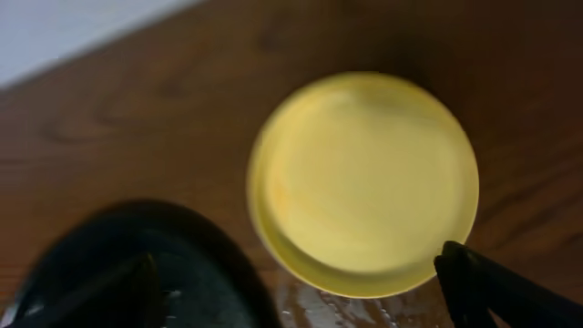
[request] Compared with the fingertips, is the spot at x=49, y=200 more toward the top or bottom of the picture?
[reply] Top.
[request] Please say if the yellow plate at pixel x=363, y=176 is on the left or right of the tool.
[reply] Right.
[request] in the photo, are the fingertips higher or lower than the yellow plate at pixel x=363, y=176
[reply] Lower.
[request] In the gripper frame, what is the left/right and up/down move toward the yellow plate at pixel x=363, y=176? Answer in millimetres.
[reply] Right 66 millimetres, then down 52 millimetres.
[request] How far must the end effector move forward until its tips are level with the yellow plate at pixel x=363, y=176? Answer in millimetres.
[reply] 169 millimetres.
